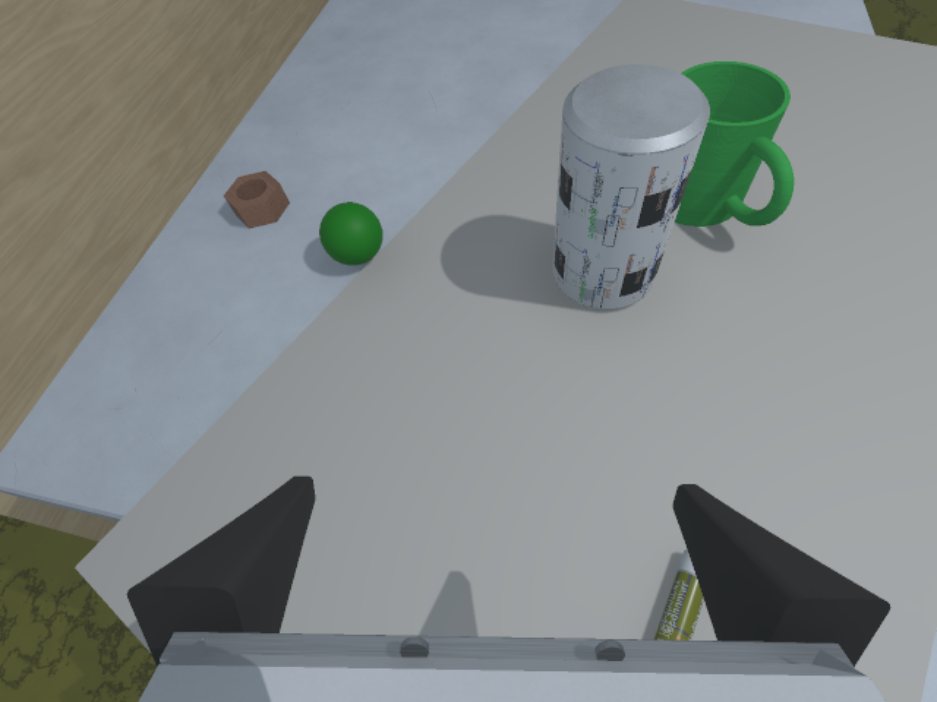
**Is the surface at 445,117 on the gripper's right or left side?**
Left.

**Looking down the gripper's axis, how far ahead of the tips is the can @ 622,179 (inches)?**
5 inches.

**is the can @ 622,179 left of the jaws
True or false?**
False.

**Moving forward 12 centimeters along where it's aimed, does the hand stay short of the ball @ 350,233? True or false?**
True.

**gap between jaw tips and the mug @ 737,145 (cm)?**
27 centimeters.

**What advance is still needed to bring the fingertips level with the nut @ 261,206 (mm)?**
283 millimeters.

